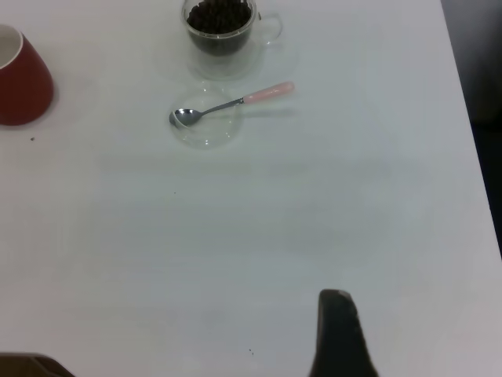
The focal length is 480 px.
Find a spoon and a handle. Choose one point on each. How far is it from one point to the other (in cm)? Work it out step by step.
Spoon: at (187, 117), depth ≈ 55.9 cm
Handle: at (285, 88), depth ≈ 57.5 cm
Difference in the image plane ≈ 12.2 cm
Depth difference = 57.5 − 55.9 = 1.6 cm
Distance = √(difference in the image plane² + depth difference²) = √(12.2² + 1.6²) = 12.3 cm
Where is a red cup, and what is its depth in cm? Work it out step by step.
Pixel: (27, 86)
Opposite edges: (27, 39), (27, 122)
Span in pixels = 122 − 39 = 83 px
True span ≈ 9.6 cm
Depth = focal length × true span ÷ span in pixels = 480 × 9.6 ÷ 83 = 55.5 cm
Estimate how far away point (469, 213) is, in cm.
49.8
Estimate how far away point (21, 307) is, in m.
0.461
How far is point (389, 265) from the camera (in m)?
0.473
